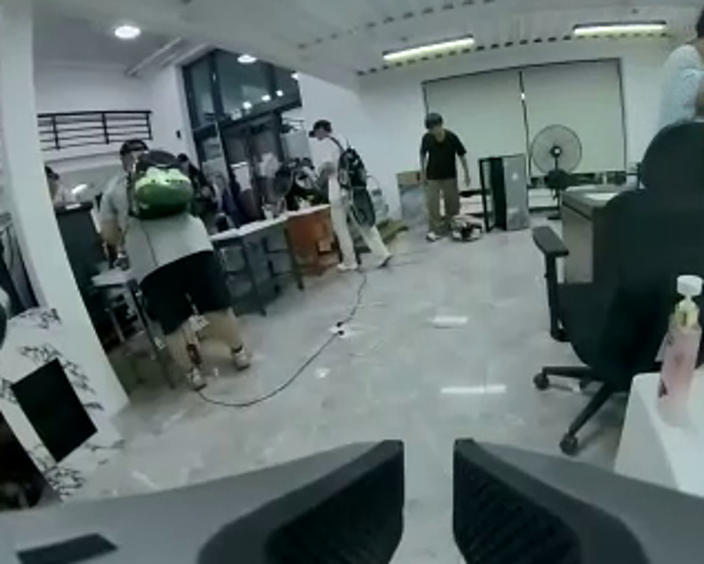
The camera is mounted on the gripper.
Question: Let me check the distance from the bottle near (678, 338) to point (112, 311). Roughly is fine.
Answer: 2.9 meters.

Question: How far off is point (445, 365) from whoever took this picture? Roughly is fine.
Answer: 1.7 meters.

Question: Which is farther from the spot the photo was taken from, the bottle near (678, 338) or point (440, 338)?
Answer: Point (440, 338).

Question: How far into the scene is point (112, 311), counting from the camera? Roughly is fine.
Answer: 2.2 meters.

Question: Depth estimate for point (356, 367), please. Roughly is fine.
Answer: 1.9 meters.

Question: What distance is point (278, 400) from the camera at? Roughly is fine.
Answer: 1.8 meters.

Question: For this image, determine the depth of point (405, 274). Roughly is fine.
Answer: 3.2 meters.

Question: From where this photo was taken, how far away is point (234, 189)? Roughly is fine.
Answer: 6.9 meters.

